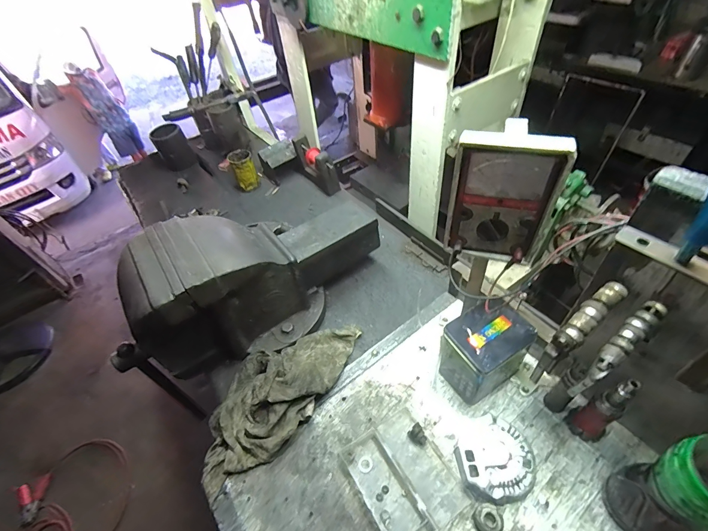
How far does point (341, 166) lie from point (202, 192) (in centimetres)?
71.9

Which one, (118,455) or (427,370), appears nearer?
(427,370)

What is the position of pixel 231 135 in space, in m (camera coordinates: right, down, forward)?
(-0.449, -0.475, 1.245)

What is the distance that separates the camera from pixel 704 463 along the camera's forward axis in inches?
13.09

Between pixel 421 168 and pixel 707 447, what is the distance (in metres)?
0.771

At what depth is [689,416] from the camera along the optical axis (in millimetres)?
448

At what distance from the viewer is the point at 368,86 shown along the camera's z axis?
115.9 centimetres

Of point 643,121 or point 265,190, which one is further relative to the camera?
point 643,121

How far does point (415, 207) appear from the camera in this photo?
104.2 centimetres

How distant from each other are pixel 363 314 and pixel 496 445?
372 mm

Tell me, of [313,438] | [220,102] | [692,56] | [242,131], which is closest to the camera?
[313,438]

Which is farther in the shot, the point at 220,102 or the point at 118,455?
the point at 118,455

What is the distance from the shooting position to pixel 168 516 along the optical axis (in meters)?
1.264

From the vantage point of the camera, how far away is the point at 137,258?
56.3 cm

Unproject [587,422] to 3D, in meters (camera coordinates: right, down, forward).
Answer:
(0.355, 0.239, 0.517)

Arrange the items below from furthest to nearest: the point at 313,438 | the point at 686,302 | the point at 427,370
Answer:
the point at 427,370 → the point at 313,438 → the point at 686,302

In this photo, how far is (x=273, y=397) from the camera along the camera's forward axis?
22.39 inches

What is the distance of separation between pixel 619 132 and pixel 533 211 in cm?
246.7

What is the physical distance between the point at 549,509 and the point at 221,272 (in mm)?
598

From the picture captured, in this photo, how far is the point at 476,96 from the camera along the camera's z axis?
0.801 metres

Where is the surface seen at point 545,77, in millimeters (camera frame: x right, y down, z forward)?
(1311, -1282, 2322)

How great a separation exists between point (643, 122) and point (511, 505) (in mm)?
2572

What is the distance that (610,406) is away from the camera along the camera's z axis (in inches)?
18.81
